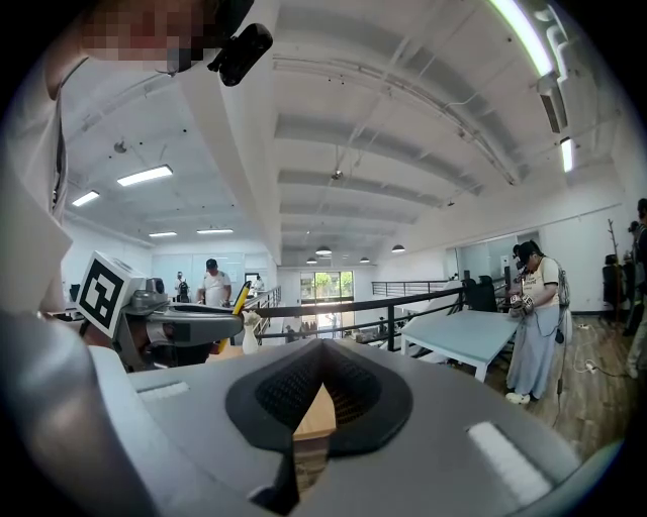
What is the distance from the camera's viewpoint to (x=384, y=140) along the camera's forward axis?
2.283 meters

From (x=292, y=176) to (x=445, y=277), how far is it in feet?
19.530

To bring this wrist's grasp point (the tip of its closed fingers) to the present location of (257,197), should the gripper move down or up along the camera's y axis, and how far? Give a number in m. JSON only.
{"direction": "up", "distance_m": 0.857}

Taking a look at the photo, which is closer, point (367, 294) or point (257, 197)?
point (257, 197)

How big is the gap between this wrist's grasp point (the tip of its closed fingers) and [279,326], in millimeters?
4423

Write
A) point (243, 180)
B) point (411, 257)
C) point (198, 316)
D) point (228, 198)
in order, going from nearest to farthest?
point (198, 316) < point (243, 180) < point (228, 198) < point (411, 257)

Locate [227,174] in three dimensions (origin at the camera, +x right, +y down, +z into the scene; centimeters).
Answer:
(-82.1, -75.2, 108.2)

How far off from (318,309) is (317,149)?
2906 millimetres

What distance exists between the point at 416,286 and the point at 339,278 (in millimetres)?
3413

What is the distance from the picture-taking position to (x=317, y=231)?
610.9 cm

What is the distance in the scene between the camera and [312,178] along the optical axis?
3476 millimetres

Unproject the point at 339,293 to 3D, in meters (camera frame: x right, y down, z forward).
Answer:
(0.707, 1.456, 6.910)

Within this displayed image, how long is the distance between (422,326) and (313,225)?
211.34 inches

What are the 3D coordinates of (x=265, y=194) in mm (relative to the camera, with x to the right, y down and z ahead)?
(-955, -1105, 2299)

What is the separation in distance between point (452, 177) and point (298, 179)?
3.902 metres

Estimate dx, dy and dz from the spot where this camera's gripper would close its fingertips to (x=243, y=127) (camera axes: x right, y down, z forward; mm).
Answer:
(-615, -1090, 768)

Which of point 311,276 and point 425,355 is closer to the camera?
point 425,355

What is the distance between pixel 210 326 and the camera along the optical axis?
135mm

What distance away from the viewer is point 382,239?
7.521 m

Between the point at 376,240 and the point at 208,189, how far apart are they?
700.4 cm

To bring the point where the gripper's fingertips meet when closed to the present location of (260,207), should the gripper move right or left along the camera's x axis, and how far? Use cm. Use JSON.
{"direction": "left", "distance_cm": 88.3}

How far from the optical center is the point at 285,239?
6565mm

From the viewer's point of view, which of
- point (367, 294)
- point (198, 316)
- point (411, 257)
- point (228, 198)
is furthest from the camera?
point (367, 294)

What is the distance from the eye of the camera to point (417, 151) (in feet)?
8.023

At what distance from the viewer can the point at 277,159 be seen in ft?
9.052

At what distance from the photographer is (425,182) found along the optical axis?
138.89 inches

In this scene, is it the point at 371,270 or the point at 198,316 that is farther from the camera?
the point at 371,270
